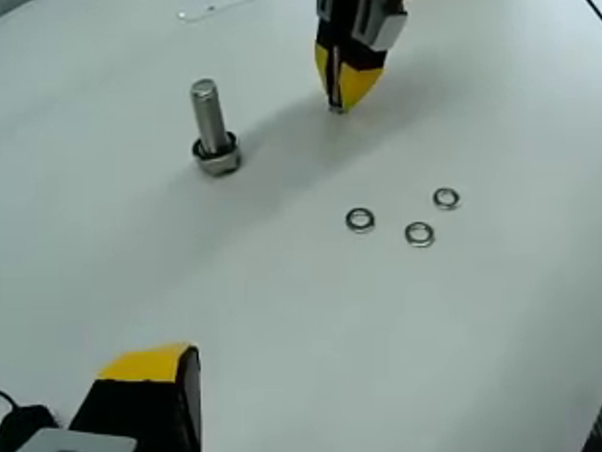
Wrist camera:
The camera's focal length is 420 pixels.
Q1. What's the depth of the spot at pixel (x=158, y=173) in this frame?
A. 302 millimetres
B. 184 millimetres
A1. A

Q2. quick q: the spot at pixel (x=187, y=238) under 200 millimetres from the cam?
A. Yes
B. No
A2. B

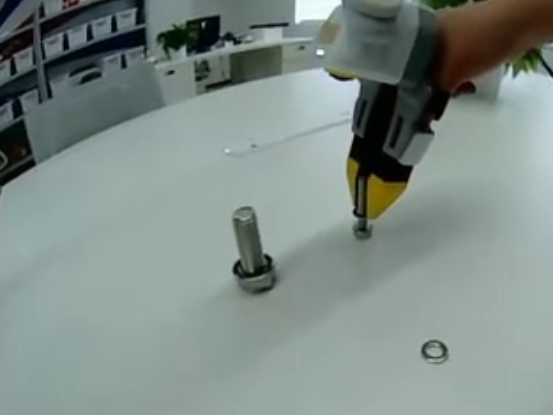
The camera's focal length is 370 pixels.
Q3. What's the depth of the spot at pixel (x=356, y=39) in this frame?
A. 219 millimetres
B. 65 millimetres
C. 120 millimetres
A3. A

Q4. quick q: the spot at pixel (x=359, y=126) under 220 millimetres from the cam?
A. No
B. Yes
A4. A

